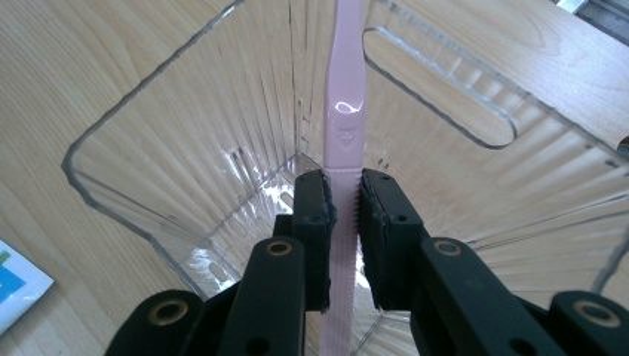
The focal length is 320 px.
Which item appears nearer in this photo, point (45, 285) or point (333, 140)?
point (333, 140)

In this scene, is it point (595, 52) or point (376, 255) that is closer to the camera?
point (376, 255)

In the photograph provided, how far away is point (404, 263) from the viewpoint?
76mm

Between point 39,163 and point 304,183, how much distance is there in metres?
0.188

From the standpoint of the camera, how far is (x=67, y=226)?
0.177 m

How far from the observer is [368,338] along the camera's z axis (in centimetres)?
16.2

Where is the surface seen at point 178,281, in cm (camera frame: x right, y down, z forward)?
(-7.1, 5.4, 16.8)

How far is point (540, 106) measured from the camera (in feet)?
0.718

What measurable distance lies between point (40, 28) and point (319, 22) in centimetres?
19.8

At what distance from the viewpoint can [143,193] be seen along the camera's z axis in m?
0.107

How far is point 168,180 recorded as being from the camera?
115 millimetres

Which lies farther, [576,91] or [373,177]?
[576,91]

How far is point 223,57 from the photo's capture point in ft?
0.330

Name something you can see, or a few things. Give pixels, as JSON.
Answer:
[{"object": "clear holder", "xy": [150, 195]}]

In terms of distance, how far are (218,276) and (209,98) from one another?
10.2 centimetres

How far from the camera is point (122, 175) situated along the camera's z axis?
93 mm

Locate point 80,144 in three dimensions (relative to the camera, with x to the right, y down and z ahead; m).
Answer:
(-0.057, -0.008, 0.079)
